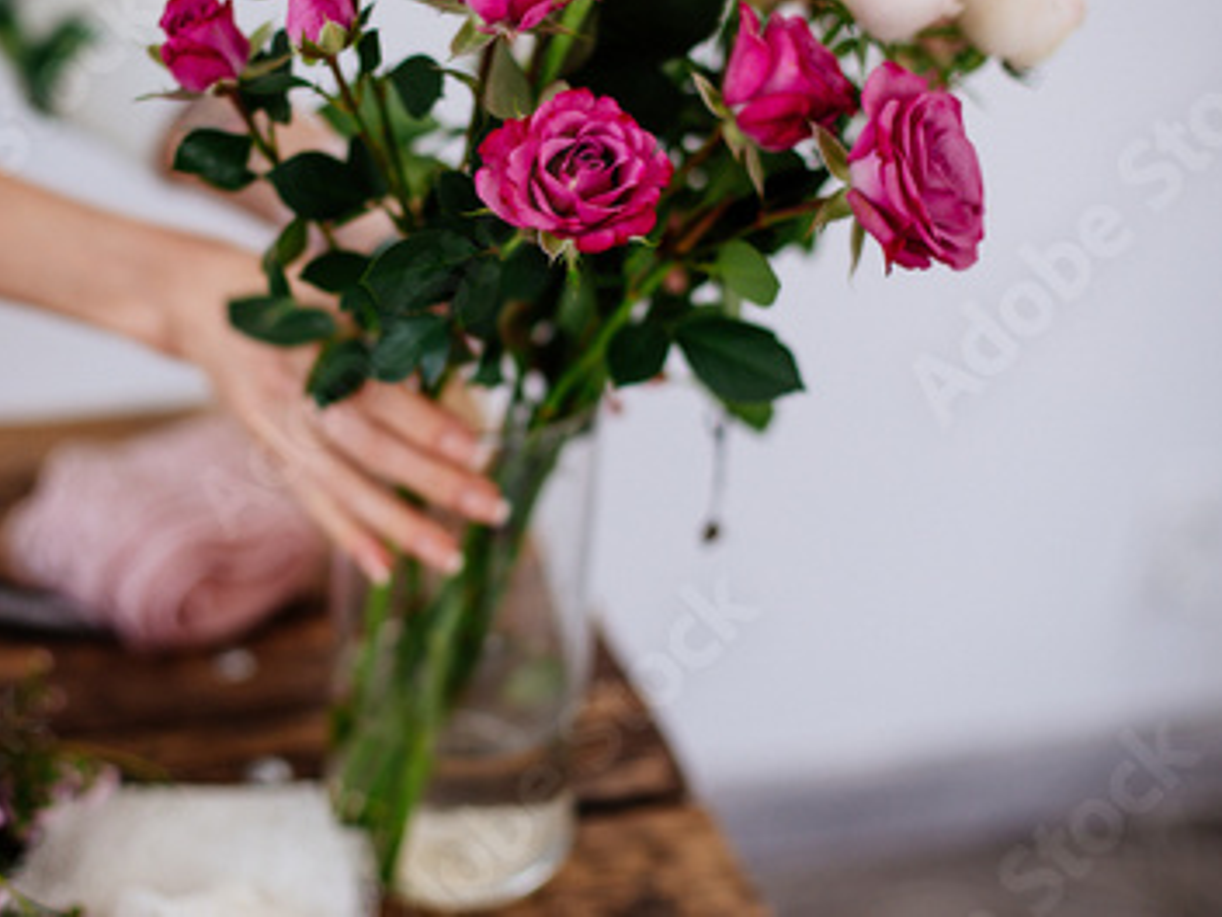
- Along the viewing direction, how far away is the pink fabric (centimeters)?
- 96.3 cm
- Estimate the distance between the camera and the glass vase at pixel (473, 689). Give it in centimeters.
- 78.3 cm
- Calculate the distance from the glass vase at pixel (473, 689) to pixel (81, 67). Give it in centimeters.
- 42.8 cm
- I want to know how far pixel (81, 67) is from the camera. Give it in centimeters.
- 103.0 cm
